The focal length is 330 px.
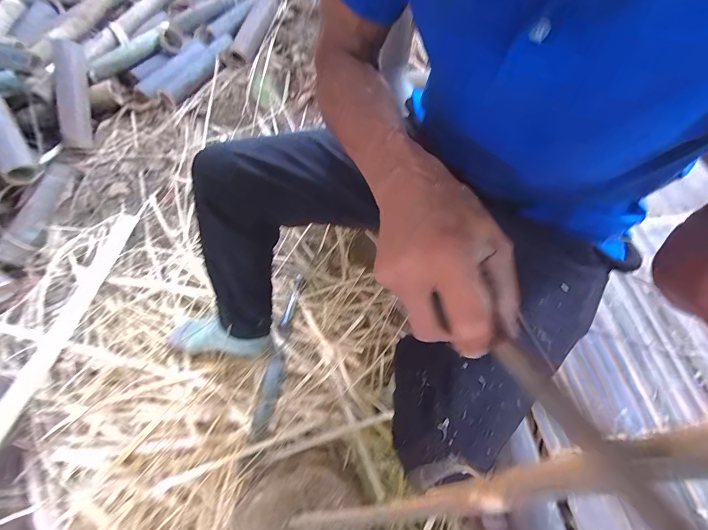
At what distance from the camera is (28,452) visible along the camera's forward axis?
66.7 centimetres

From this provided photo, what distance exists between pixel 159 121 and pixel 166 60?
0.818ft

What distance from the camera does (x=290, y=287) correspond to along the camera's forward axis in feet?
2.856

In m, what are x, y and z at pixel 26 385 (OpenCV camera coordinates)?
(-0.680, 0.250, 0.692)

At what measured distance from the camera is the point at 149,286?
2.812ft

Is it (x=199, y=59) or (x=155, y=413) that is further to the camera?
(x=199, y=59)

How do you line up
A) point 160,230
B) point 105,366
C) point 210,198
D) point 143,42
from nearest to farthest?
1. point 210,198
2. point 105,366
3. point 160,230
4. point 143,42

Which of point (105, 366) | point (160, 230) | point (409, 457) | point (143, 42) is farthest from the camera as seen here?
point (143, 42)

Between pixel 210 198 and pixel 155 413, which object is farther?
pixel 155 413

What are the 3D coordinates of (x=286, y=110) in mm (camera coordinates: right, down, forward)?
(-227, -524, 1127)

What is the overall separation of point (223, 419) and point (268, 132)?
33.26 inches

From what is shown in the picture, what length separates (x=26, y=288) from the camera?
0.887 metres

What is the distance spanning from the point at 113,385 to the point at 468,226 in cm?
87.6

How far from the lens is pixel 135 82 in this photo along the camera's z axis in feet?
3.818

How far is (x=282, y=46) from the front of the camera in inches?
49.22

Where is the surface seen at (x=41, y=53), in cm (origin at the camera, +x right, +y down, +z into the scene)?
(-96.5, -65.2, 103.0)

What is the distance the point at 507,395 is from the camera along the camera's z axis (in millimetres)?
357

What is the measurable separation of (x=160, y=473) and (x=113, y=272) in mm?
490

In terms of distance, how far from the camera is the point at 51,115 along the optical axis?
3.782ft

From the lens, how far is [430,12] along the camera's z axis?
0.272 metres

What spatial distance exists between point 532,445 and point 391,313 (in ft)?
1.451

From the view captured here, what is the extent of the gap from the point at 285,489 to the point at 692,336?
2.195ft

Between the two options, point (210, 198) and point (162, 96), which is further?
point (162, 96)
